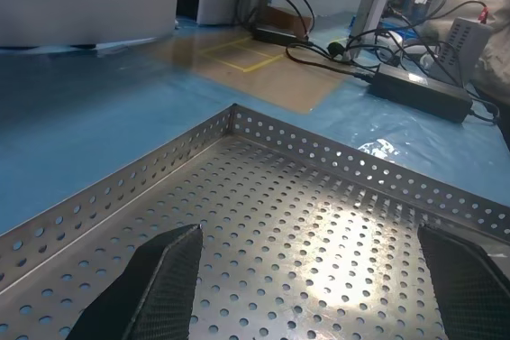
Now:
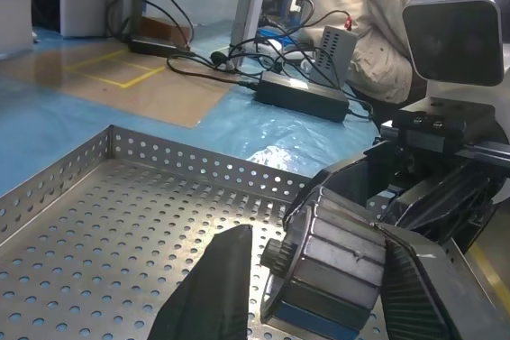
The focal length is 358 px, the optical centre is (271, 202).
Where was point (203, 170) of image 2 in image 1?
[312, 155]
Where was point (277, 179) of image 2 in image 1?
[386, 171]
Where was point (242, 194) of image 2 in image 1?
[348, 182]
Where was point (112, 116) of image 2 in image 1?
[233, 97]
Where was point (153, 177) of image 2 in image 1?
[265, 155]
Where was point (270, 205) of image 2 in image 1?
[375, 197]
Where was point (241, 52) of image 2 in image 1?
[359, 44]
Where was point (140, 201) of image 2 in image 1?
[252, 176]
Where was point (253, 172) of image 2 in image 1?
[362, 162]
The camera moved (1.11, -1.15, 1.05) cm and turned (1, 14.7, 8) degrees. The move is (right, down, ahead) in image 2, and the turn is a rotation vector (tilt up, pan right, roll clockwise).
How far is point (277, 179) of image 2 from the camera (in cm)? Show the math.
Match in image 1: (386, 171)
Lens distortion: small
Without the rotation = (386, 171) rotated by (-1, -14.7, -8) degrees = (286, 170)
Parallax in x = 286 − 277 = 9 px, too small to triangulate
Estimated depth ≈ 42.6 cm
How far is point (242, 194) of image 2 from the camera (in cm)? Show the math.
Match in image 1: (348, 182)
Lens distortion: small
Without the rotation = (348, 182) rotated by (-1, -14.7, -8) degrees = (252, 185)
Parallax in x = 252 − 242 = 10 px
Pixels from centre = 252 − 271 = -19 px
Depth = (focal length × move right − pixels from centre × move ahead) / parallax = (358 × 1.11 − (-19) × 1.05) / 10 = (397.38 − (-19.95)) / 10 = 417.33 / 10 = 41.7 cm
